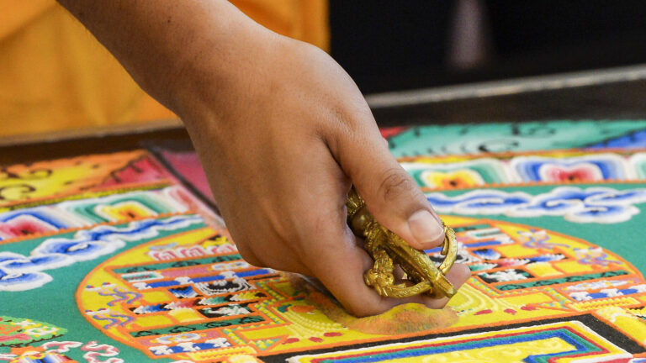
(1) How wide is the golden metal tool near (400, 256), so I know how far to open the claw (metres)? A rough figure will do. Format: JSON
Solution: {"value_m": 0.04}
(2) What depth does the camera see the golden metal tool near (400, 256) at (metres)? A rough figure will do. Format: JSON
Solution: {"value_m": 0.60}
